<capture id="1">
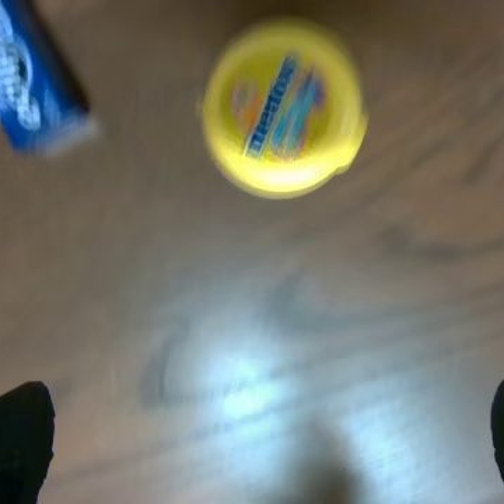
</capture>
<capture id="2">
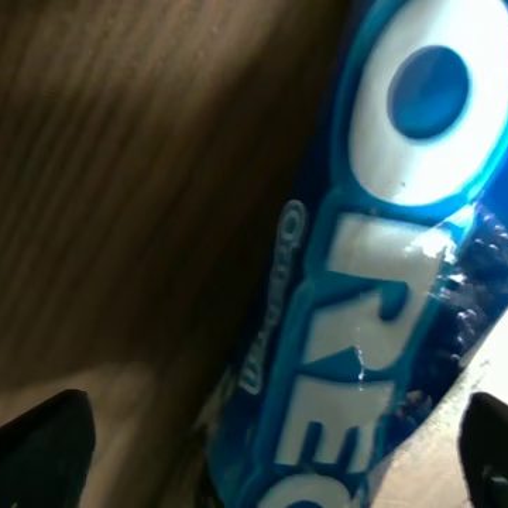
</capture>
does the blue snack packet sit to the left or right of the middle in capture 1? left
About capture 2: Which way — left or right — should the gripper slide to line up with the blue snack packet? right
